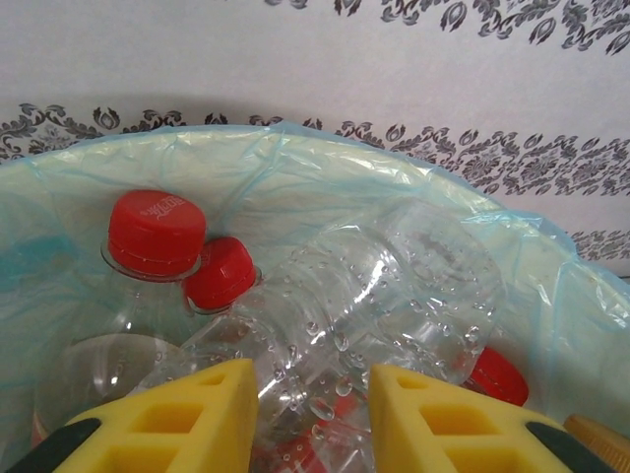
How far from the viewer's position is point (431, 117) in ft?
0.85

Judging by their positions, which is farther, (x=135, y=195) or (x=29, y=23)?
(x=29, y=23)

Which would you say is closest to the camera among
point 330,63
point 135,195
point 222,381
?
point 222,381

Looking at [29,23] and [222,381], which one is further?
[29,23]

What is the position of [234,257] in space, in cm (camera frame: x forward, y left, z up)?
(15.8, 3.0, -0.7)

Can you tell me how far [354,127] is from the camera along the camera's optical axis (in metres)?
0.25

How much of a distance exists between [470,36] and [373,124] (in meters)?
0.07

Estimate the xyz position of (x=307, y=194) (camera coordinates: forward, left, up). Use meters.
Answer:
(0.160, 0.000, 0.019)

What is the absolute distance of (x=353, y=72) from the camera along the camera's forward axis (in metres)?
0.22

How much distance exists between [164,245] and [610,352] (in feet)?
0.49

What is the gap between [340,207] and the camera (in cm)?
16.4

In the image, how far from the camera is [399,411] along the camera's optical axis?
0.225ft

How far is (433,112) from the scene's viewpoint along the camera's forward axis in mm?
255

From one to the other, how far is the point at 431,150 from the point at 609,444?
21.4 centimetres

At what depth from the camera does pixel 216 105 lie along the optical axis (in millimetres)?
221

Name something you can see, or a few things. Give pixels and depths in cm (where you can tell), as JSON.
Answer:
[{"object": "clear bottle", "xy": [394, 286]}, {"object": "red-capped bottles", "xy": [156, 232], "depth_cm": 12.0}, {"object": "teal liner", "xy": [325, 168], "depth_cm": 14.9}]

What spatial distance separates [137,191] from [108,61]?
3.99 inches

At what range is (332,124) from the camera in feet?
0.81
